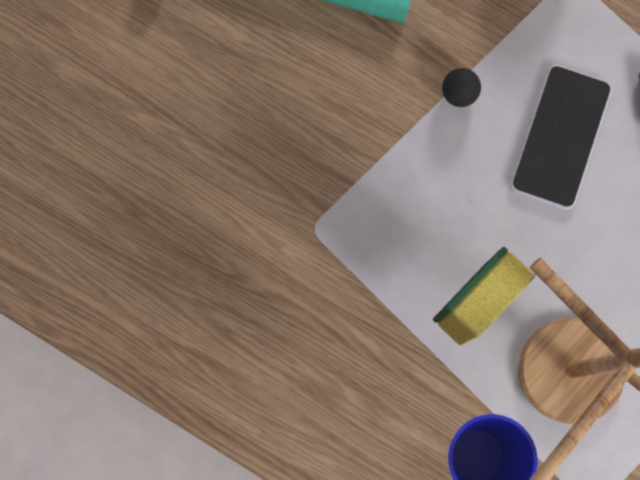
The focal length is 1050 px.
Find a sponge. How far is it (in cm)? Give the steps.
Location: (484, 297)
Edges: (468, 282), (500, 313)
Span in pixels = √((500 - 468)² + (313 - 282)²) = 45 px
Real span ≈ 3.7 cm
Depth = focal length × real span / span in pixels = 1050 × 3.7 / 45 = 86.3 cm
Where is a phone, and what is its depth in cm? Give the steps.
Location: (561, 137)
Edges: (539, 201), (582, 73)
Span in pixels = √((582 - 539)² + (201 - 73)²) = 135 px
Real span ≈ 14.3 cm
Depth = focal length × real span / span in pixels = 1050 × 14.3 / 135 = 111.2 cm
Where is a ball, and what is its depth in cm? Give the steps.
Location: (461, 87)
Edges: (442, 87), (480, 87)
Span in pixels = 480 - 442 = 38 px
Real span ≈ 3.8 cm
Depth = focal length × real span / span in pixels = 1050 × 3.8 / 38 = 105.0 cm
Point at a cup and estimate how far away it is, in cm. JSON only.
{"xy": [492, 450], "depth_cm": 86.1}
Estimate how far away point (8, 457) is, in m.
1.91
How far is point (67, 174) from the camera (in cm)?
107.4
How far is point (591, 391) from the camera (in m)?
1.02
